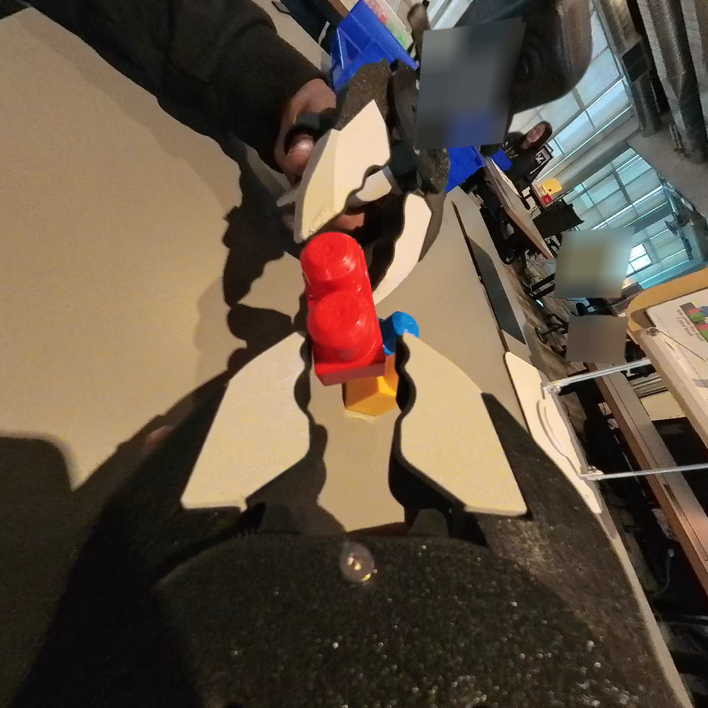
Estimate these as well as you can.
| nearer to lens (the surface at (396, 437) / the surface at (77, 672)) | the surface at (77, 672) |
| the red block at pixel (344, 322) depth | 4.4 inches |
| the surface at (213, 540) depth from viewpoint | 2.2 inches |
